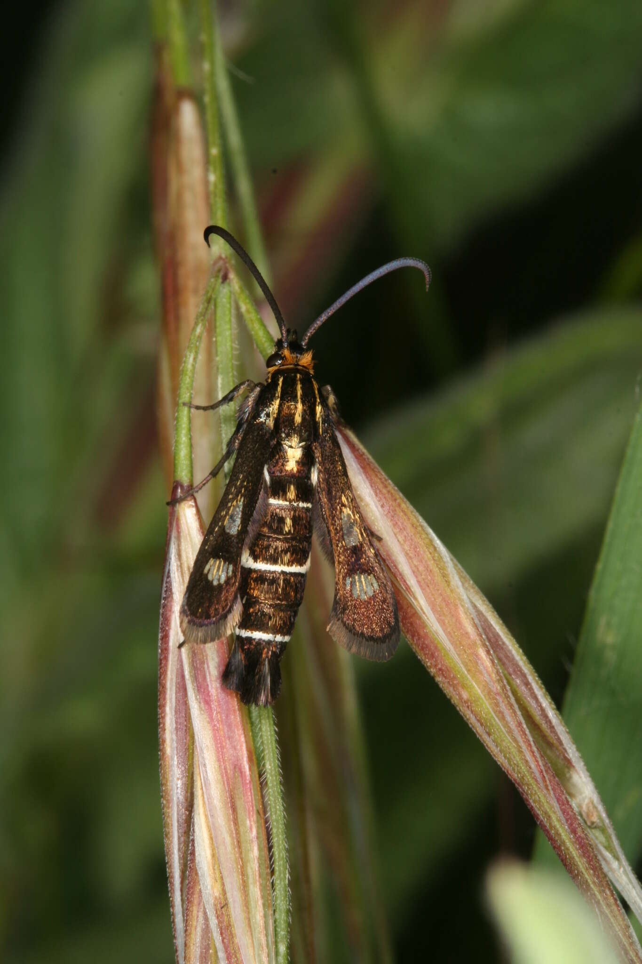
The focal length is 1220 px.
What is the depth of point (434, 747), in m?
0.04
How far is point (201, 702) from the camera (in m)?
0.03
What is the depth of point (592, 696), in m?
0.03
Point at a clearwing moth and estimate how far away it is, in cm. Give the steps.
Location: (284, 518)
Edge pixels: (245, 252), (268, 703)
Span in the image = √((268 − 245)² + (703 − 252)²) = 452 px
True span ≈ 1.2 cm
Distance = focal length × true span ÷ span in the image = 1220 × 1.2 ÷ 452 = 3.2 cm
